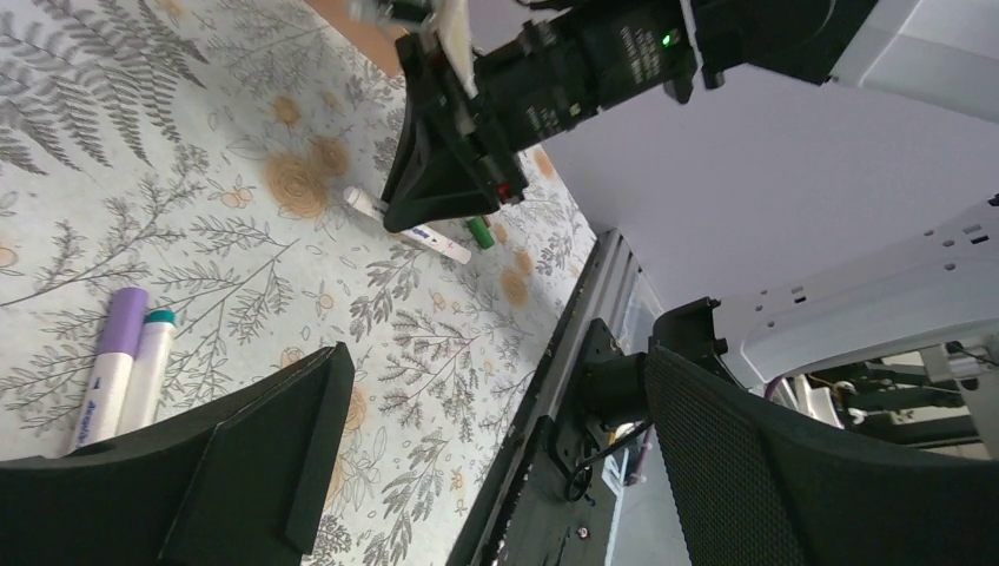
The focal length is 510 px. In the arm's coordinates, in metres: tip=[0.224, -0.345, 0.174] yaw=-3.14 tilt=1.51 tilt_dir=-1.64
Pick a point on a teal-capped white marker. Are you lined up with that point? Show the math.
Teal-capped white marker: at (160, 321)
Spot straight below the gripper: (231, 454)
Gap right in the image ≈ -0.051 m
Gap up in the image ≈ 0.045 m
Image right, in the arm's axes = (cos(yaw), sin(yaw)) = (cos(-3.14), sin(-3.14)) = (-1.000, -0.002)
Image up, in the arm's axes = (-sin(yaw), cos(yaw)) = (0.002, -1.000)
Move = gap right * image right + gap up * image up = -0.051 * (-1.000, -0.002) + 0.045 * (0.002, -1.000) = (0.051, -0.045) m
New position = tip + move = (0.224, -0.345) + (0.051, -0.045) = (0.275, -0.390) m
Distance to move = sqrt(0.051^2 + (-0.045)^2) = 0.068 m
Lined up (within 0.02 m)? 0.068 >= 0.02, so no
